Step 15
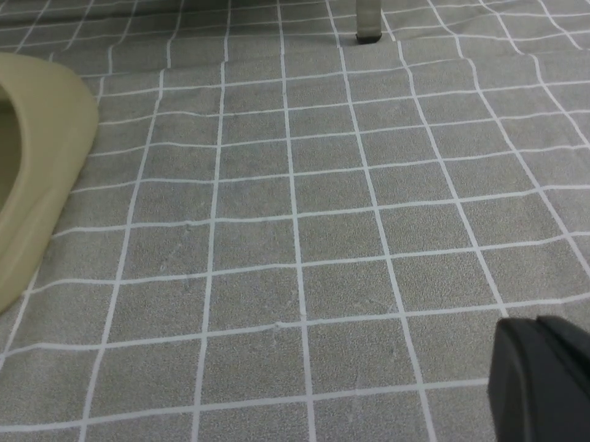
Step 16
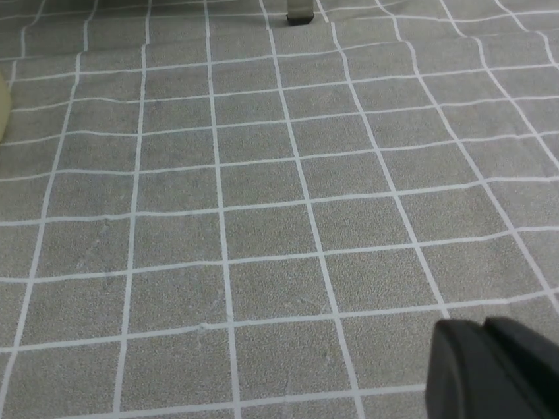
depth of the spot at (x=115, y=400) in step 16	24.4 centimetres
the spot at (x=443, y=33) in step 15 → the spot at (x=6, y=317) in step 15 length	40.3 centimetres
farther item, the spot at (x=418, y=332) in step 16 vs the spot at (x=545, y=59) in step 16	the spot at (x=545, y=59) in step 16
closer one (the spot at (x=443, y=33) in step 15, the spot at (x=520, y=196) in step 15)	the spot at (x=520, y=196) in step 15
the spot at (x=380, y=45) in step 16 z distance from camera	46.2 centimetres
